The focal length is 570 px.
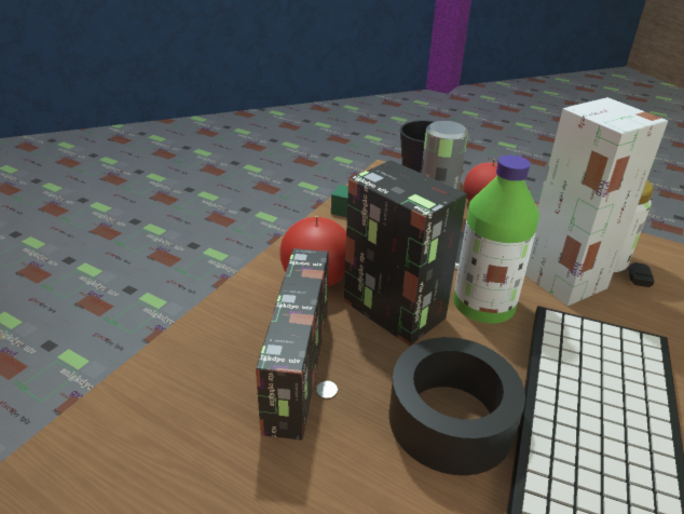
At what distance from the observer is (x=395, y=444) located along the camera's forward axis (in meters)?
0.501

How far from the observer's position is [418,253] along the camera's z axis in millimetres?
530

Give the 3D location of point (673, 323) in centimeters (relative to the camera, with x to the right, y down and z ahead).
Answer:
(36.4, 7.2, 63.8)

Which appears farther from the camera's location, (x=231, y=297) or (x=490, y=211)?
(x=231, y=297)

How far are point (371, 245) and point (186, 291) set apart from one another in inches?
63.66

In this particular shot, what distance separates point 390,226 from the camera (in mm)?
543

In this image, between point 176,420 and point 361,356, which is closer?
point 176,420

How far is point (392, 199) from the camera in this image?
0.527m

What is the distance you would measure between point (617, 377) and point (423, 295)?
0.196 meters

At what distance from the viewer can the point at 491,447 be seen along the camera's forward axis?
0.463 meters

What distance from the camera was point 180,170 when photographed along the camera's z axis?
2.829m

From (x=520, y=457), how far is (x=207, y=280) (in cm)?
177.2

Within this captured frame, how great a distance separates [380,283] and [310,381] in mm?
129

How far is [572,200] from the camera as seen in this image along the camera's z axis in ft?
1.983

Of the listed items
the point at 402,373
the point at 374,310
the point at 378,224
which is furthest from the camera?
the point at 374,310

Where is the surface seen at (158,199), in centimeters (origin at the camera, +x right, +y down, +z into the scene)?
(-84.1, -26.4, 259.3)

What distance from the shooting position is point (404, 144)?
2.731 ft
